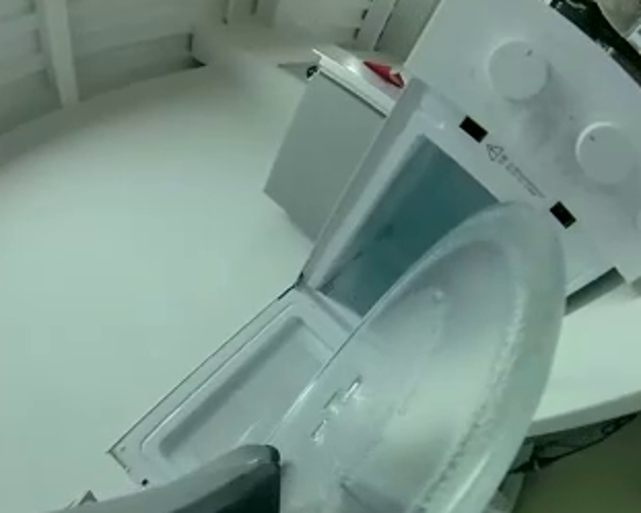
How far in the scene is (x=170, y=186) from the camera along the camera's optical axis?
1301 mm

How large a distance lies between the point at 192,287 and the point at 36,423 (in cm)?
67.0

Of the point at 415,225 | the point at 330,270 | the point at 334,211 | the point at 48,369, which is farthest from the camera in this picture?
the point at 48,369

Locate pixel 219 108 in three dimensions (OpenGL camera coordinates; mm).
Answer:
(-579, 881, -1762)

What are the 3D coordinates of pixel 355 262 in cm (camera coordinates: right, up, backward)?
(6.4, -1.0, -57.5)

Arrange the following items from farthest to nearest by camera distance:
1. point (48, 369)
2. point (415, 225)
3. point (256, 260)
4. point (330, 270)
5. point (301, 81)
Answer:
point (301, 81), point (256, 260), point (48, 369), point (415, 225), point (330, 270)

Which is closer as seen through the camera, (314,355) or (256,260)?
(314,355)

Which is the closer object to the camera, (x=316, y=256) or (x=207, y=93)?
(x=316, y=256)

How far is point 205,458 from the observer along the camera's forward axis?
32.2 cm

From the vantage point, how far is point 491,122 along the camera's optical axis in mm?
221

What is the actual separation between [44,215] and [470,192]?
147.0 centimetres

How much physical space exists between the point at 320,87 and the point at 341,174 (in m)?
0.288

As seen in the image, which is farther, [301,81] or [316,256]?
[301,81]

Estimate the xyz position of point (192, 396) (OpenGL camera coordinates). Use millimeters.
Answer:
(-166, -174, -354)

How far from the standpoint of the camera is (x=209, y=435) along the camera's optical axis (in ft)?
1.117

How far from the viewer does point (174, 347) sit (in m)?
0.909

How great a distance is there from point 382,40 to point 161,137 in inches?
115.77

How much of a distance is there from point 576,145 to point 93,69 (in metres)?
2.291

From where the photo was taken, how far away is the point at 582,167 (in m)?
0.180

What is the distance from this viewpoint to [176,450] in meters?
0.316

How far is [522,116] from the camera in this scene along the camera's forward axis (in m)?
0.202

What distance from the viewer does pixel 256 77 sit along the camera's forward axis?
6.106ft

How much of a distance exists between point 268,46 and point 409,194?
1997 millimetres
